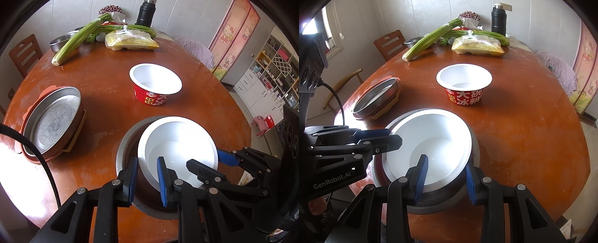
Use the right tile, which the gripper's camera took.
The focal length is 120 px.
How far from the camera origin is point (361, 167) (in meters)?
0.062

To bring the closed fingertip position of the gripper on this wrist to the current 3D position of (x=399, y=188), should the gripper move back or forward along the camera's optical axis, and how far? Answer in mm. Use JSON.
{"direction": "back", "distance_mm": 64}

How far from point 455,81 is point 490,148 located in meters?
0.173

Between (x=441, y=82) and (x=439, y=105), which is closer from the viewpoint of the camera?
(x=441, y=82)

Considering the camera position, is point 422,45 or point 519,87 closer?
point 519,87

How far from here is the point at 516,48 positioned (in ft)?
1.597

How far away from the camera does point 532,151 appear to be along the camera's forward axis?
158 mm

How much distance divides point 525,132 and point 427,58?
0.437m

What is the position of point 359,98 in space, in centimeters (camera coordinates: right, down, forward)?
(-24.8, -8.3, 25.3)

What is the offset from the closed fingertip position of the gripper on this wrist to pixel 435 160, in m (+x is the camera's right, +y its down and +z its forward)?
(-0.016, 0.007, 0.019)

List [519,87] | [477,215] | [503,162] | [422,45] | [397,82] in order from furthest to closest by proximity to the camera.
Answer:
[422,45]
[519,87]
[397,82]
[503,162]
[477,215]

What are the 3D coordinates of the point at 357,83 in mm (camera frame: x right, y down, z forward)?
(-881, -441, 831)

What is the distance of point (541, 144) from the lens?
0.161 m

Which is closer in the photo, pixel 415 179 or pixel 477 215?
pixel 415 179

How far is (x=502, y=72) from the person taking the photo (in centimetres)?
30.4

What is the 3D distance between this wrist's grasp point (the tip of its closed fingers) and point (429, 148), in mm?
39

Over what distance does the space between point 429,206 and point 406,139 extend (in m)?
0.094

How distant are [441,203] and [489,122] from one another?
0.159 metres

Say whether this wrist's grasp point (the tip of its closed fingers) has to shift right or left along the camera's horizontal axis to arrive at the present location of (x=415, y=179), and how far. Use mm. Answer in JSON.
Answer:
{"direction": "left", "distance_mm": 25}

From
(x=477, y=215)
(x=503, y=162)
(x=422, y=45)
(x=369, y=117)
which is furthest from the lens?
(x=422, y=45)

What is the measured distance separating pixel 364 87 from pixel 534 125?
570 millimetres

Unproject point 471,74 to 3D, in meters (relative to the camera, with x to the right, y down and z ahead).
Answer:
(0.058, -0.124, 0.243)

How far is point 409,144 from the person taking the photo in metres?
0.158

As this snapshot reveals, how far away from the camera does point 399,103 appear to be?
0.260m

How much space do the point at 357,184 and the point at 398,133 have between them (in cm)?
14.9

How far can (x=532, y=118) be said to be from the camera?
0.196 metres

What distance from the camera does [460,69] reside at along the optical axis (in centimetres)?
24.1
